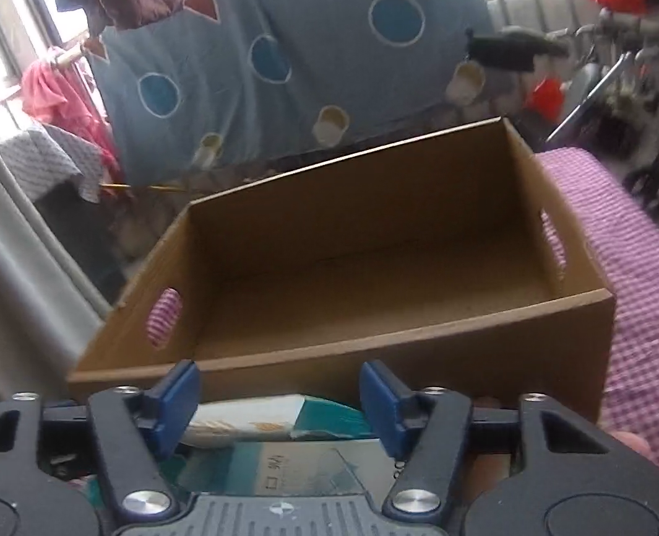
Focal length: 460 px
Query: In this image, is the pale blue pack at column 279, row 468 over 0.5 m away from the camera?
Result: no
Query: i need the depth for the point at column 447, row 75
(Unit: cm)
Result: That's 162.0 cm.
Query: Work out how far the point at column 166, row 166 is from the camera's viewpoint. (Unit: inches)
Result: Its depth is about 78.8 in.
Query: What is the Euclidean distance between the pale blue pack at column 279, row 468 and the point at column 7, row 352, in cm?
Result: It's about 119.8 cm.
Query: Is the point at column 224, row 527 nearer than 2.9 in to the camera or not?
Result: yes
